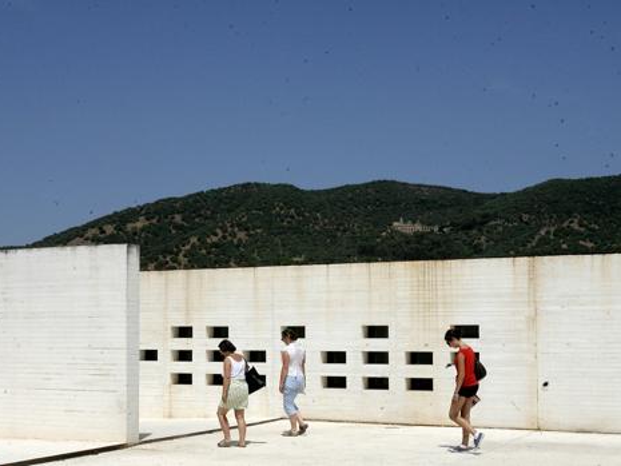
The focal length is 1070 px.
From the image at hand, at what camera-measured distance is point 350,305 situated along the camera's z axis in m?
16.8

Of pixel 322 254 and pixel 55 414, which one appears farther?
pixel 322 254

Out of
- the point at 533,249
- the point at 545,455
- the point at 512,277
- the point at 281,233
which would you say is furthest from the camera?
the point at 281,233

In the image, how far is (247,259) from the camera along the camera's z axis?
2024 inches

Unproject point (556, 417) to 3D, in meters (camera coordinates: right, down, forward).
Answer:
(3.46, 2.60, 15.23)

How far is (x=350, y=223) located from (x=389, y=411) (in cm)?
4634

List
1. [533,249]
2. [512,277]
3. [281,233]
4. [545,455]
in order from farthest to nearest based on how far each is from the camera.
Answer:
[281,233] > [533,249] > [512,277] > [545,455]

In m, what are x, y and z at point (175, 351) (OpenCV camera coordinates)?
(-2.29, 2.02, 18.17)

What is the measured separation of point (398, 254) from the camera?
165 feet

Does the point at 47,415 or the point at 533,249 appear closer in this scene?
the point at 47,415

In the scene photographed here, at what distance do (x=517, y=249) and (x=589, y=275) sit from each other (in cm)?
3330

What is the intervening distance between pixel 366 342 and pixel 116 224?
4712cm

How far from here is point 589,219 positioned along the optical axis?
5291cm

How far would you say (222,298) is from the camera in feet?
58.4

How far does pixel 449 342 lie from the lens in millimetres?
12696

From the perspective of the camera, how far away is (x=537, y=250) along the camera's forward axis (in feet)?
157

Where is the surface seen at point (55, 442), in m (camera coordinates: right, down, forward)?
(-3.28, 2.69, 13.68)

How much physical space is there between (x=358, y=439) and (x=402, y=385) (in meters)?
2.51

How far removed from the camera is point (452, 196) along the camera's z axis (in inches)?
2704

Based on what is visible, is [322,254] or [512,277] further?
[322,254]

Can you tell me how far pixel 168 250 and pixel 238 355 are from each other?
41.1 metres

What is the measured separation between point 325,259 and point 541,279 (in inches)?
1349

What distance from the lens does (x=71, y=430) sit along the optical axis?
13.7 meters
